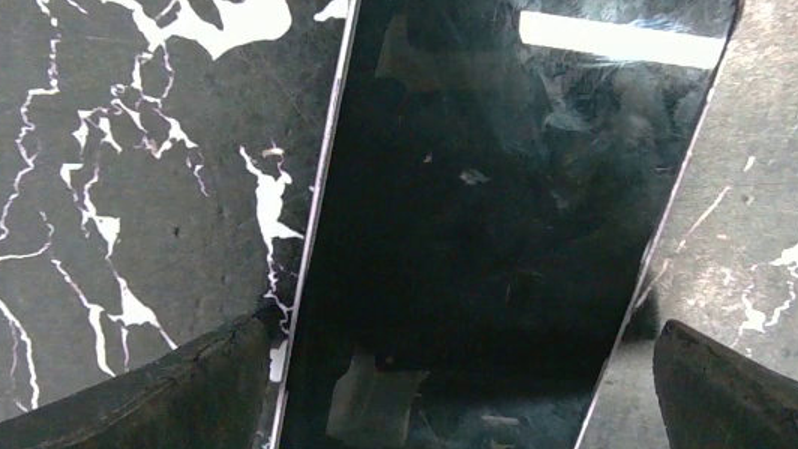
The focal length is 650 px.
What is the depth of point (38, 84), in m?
0.129
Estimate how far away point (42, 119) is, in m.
0.132
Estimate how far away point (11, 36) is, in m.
0.126
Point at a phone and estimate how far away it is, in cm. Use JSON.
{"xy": [540, 26], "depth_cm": 12.3}
